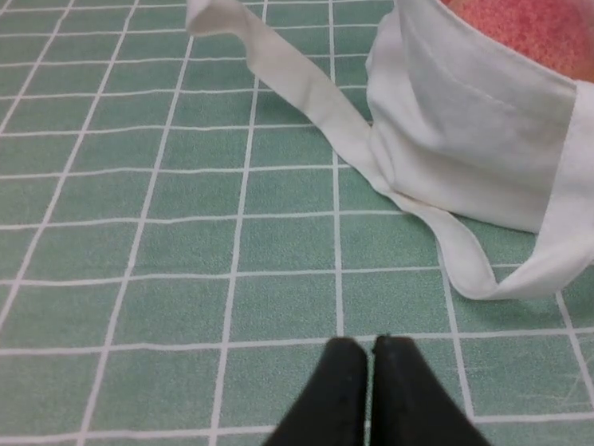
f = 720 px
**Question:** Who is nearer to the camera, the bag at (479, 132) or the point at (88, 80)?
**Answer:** The bag at (479, 132).

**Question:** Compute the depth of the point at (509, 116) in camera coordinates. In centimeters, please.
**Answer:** 26.3 centimeters.

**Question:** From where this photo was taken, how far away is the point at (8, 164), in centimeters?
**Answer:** 39.1 centimeters.

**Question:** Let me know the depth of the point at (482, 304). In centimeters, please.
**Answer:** 30.2 centimeters.

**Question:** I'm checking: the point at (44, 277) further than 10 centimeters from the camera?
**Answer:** Yes.

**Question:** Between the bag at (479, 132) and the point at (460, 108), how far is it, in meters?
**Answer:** 0.012 meters.

